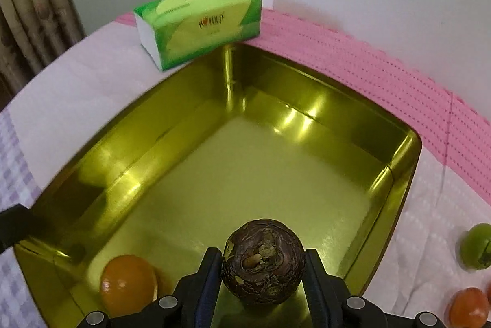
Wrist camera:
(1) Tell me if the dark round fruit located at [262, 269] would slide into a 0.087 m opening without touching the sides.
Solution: yes
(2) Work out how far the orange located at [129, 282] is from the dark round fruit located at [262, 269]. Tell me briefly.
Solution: About 0.075 m.
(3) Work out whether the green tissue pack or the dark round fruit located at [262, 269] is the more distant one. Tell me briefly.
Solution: The more distant is the green tissue pack.
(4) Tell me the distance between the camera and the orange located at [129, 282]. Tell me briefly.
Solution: The depth is 0.115 m.
